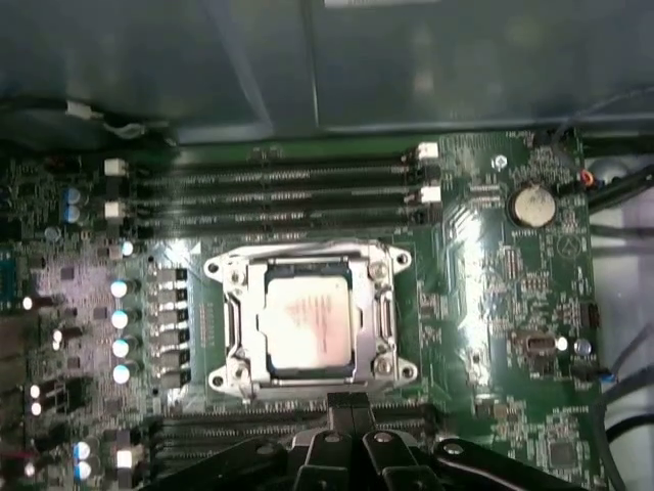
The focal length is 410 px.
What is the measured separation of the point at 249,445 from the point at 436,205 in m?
0.13

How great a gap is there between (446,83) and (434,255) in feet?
0.27

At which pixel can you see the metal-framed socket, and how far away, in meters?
[232, 330], 0.198 meters

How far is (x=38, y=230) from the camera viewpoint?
0.672 ft

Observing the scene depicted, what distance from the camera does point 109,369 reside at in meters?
0.20

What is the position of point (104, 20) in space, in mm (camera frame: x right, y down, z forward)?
(-60, -62, 109)

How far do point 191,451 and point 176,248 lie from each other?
3.89 inches

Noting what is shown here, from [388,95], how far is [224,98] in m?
0.07

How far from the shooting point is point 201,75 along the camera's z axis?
0.14 meters

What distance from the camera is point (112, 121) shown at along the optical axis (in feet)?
0.58

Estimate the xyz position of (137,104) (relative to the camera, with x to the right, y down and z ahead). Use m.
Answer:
(-0.077, -0.059, 0.164)

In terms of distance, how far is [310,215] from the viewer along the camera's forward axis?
202 mm

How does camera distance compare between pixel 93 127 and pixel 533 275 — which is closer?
pixel 93 127

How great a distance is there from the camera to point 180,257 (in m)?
0.20

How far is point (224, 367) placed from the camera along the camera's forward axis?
19.9 centimetres

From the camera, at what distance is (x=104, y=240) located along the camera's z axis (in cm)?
20.3
